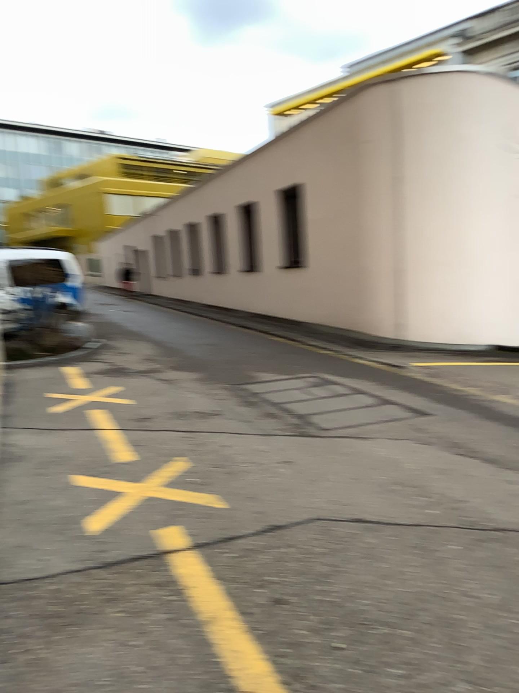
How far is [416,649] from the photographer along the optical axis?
2191 millimetres

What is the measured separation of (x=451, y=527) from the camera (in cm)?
317

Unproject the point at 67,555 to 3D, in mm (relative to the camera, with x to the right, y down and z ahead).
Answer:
(-986, 1115, 2957)

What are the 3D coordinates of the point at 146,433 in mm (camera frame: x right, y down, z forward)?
(-981, 822, 4996)

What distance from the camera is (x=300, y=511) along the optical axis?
3.43 metres

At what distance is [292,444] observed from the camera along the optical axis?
184 inches

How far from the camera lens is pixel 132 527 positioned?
10.7 ft

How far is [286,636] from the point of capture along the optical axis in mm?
2293

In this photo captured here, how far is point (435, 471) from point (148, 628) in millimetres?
2382

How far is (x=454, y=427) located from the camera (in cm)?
494

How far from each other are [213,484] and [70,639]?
1661mm

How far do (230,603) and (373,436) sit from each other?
8.41 ft

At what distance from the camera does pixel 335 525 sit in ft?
10.6

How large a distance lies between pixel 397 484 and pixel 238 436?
1574 mm

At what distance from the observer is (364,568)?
9.12ft

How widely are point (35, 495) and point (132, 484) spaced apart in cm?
62

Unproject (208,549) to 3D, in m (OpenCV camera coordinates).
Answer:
(-0.26, 1.11, 3.01)
